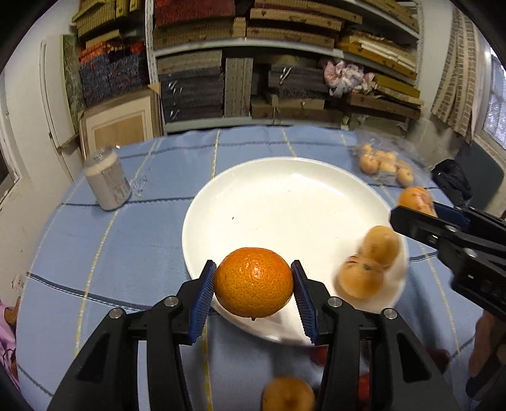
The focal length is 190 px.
Along the camera's viewing axis, the white plate is 0.257 metres out.
The true width of the large orange located at (253, 281) is 0.044 metres.
The large orange located at (253, 281) appears at a camera distance of 0.094 metres.
The distance from the white plate located at (306, 210) to the large orange located at (253, 281) is 0.182 metres.
